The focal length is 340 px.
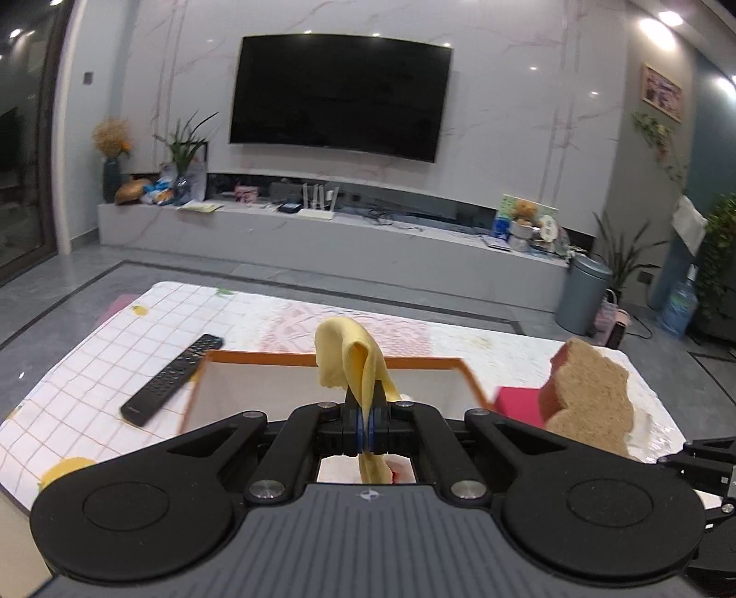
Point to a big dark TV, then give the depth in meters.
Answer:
[340, 96], 1.549 meters

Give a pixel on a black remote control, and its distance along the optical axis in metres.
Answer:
[172, 379], 0.416 metres

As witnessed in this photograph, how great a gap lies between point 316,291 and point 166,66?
180.0 centimetres

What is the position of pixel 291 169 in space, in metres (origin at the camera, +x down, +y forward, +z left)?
(-0.790, 1.832, 0.445)

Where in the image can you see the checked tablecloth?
(92,368)

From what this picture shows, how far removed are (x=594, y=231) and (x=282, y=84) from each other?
6.730ft

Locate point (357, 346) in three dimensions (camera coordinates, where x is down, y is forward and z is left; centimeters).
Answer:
(1.3, 11.4, 0.4)

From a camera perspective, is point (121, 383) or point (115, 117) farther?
point (115, 117)

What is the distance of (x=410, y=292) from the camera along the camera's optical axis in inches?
71.12

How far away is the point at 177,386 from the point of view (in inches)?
16.19

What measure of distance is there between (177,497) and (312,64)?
1.947 meters

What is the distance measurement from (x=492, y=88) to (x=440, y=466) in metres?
2.013

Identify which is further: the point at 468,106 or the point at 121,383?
the point at 468,106

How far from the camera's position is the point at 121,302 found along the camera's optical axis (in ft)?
4.289

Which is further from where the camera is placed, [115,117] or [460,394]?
[115,117]

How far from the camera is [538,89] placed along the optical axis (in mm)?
1479

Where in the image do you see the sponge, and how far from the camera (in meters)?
(588, 400), 0.181 meters

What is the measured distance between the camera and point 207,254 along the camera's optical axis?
6.097ft

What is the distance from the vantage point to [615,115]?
146.0cm

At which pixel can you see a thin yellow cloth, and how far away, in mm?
[354,363], 115 mm

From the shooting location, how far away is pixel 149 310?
57.2 cm

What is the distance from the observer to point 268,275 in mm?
1760
